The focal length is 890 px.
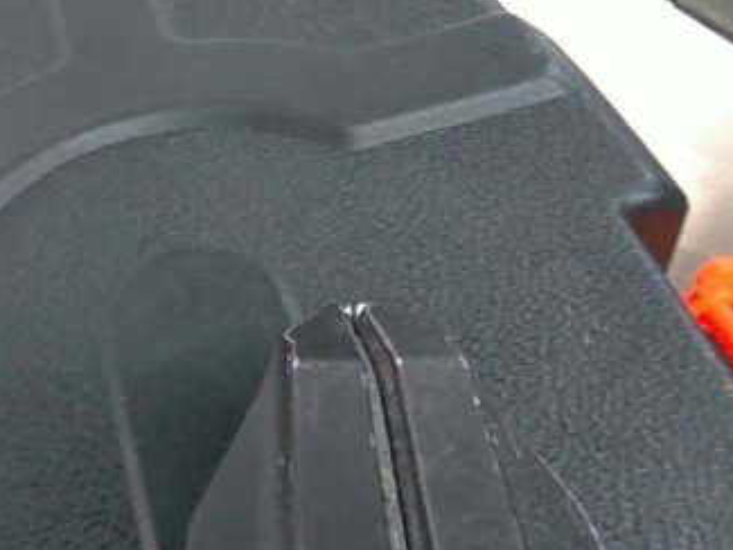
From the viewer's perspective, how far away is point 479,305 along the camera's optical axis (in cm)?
11.4

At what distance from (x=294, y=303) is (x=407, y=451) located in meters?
0.047

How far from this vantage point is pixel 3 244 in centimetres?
11.6

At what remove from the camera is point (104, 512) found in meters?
0.092

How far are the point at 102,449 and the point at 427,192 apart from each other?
0.055m

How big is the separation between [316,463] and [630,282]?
0.215ft

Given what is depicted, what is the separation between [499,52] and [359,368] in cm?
8.0

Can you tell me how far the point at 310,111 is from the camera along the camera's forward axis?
12.8cm

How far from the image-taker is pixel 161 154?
0.415 ft

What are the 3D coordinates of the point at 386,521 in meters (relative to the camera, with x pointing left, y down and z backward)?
(-0.001, 0.017, -0.061)

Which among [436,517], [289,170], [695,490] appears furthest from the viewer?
[289,170]

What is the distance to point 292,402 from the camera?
0.234 feet

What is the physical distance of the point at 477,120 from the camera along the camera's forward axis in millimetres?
135

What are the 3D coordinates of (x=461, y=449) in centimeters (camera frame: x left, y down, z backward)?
(-0.7, 1.3, -6.7)

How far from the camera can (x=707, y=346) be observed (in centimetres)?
10.8

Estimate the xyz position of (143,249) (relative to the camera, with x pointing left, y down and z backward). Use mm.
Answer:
(30, -3, -116)

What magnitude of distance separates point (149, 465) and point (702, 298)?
0.074 m

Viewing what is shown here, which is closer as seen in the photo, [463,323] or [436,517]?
[436,517]

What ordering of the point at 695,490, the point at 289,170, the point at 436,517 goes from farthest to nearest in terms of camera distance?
the point at 289,170
the point at 695,490
the point at 436,517

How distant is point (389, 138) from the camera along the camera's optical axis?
5.09 inches

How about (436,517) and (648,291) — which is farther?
(648,291)

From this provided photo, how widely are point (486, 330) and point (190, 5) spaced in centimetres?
7.8

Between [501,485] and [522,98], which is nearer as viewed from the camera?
[501,485]
